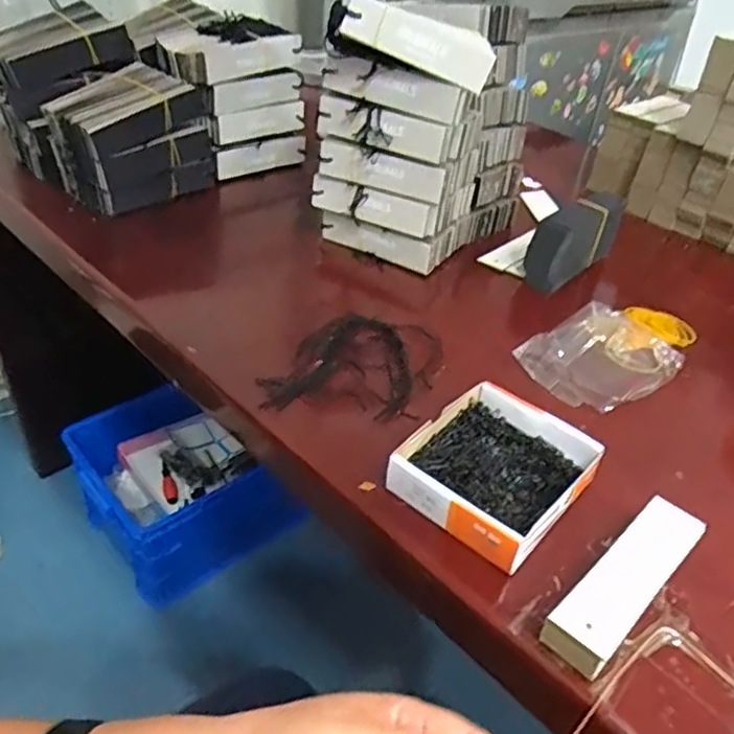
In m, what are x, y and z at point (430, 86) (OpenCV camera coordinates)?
(0.054, -0.239, 0.552)

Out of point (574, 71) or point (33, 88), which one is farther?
point (574, 71)

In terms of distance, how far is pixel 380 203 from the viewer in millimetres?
627

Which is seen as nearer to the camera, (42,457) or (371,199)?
(371,199)

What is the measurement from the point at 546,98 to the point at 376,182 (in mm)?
849

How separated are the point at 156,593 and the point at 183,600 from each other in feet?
0.170

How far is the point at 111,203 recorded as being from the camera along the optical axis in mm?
675

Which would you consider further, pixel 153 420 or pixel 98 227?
pixel 153 420

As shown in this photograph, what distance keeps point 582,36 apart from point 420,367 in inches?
42.30

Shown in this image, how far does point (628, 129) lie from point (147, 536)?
91.1 cm

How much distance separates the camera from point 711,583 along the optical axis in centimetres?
39.0

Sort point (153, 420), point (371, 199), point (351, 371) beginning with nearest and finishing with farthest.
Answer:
point (351, 371)
point (371, 199)
point (153, 420)

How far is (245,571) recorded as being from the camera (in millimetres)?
1147

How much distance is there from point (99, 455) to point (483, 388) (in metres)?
0.909

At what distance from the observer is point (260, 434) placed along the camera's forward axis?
45.53 inches

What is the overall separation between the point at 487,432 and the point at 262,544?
789 mm

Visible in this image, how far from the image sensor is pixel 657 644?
0.353 metres

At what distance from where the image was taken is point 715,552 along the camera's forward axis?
0.411 metres

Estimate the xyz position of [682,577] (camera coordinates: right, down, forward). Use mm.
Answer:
(190, 127, 389)

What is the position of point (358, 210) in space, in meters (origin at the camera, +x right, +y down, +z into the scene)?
(-0.009, -0.153, 0.634)

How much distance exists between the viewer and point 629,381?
1.695ft

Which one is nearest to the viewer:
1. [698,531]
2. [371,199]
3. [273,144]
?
[698,531]

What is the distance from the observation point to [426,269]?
641 mm
